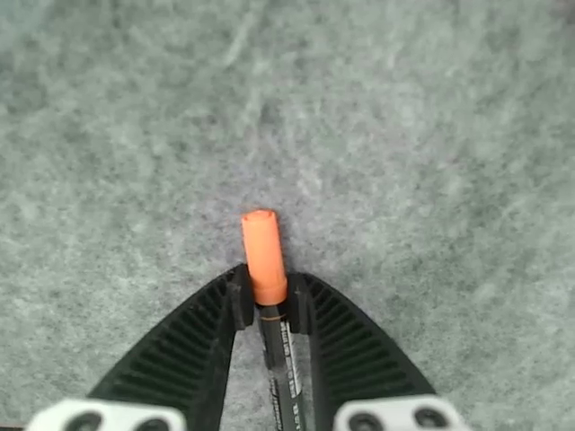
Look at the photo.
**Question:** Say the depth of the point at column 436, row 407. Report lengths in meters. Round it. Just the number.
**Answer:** 0.07

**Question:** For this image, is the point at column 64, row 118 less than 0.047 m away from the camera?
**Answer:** no

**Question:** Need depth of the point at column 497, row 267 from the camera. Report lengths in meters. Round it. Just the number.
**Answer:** 0.12

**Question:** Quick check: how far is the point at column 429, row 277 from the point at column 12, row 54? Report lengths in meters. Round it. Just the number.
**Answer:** 0.12

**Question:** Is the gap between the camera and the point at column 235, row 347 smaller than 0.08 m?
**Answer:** no

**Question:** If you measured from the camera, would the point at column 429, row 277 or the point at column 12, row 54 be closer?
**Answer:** point at column 12, row 54

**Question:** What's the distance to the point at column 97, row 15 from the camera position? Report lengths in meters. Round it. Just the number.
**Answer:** 0.09

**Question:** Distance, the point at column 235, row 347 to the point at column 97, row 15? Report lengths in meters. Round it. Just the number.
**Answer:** 0.10

